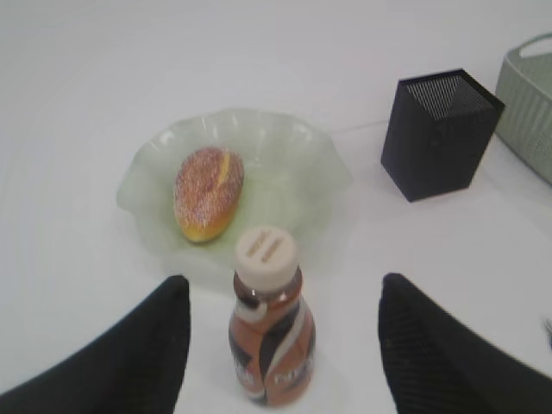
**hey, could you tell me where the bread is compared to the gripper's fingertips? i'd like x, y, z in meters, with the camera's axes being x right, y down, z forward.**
(-0.064, -0.044, 0.274)

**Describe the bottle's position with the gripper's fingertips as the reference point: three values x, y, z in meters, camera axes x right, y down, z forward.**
(-0.004, 0.045, 0.115)

